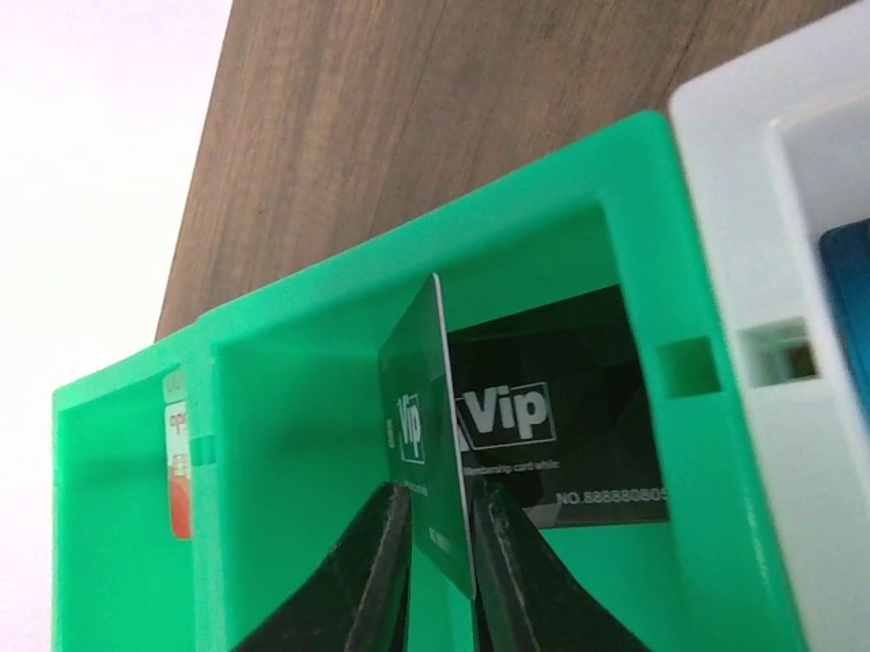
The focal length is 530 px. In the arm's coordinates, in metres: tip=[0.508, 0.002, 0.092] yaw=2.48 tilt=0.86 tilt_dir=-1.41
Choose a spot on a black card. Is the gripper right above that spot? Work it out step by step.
Black card: at (548, 379)
Spot straight below the gripper: (447, 515)
Offset right in the picture ≈ -0.003 m
Offset up in the picture ≈ 0.025 m
Picture right, in the arm's axes = (cos(yaw), sin(yaw)) = (cos(2.48), sin(2.48)) = (-0.789, 0.614)
Picture up, in the arm's axes = (-sin(yaw), cos(yaw)) = (-0.614, -0.789)
Move = offset right × picture right + offset up × picture up = -0.003 × (-0.789, 0.614) + 0.025 × (-0.614, -0.789) = (-0.013, -0.022) m
New position = tip + move = (0.508, 0.002) + (-0.013, -0.022) = (0.495, -0.020) m
Distance to move = √((-0.013)² + (-0.022)²) = 0.026 m
Lined up (within 0.02 m)? 0.026 ≥ 0.02, so no
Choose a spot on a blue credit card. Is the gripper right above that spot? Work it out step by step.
Blue credit card: at (844, 245)
Spot straight below the gripper: (447, 515)
Offset right in the picture ≈ 0.059 m
Offset up in the picture ≈ 0.050 m
Picture right, in the arm's axes = (cos(yaw), sin(yaw)) = (cos(2.48), sin(2.48)) = (-0.789, 0.614)
Picture up, in the arm's axes = (-sin(yaw), cos(yaw)) = (-0.614, -0.789)
Move = offset right × picture right + offset up × picture up = 0.059 × (-0.789, 0.614) + 0.050 × (-0.614, -0.789) = (-0.077, -0.003) m
New position = tip + move = (0.508, 0.002) + (-0.077, -0.003) = (0.431, -0.001) m
Distance to move = √((-0.077)² + (-0.003)²) = 0.077 m
Lined up (within 0.02 m)? 0.077 ≥ 0.02, so no
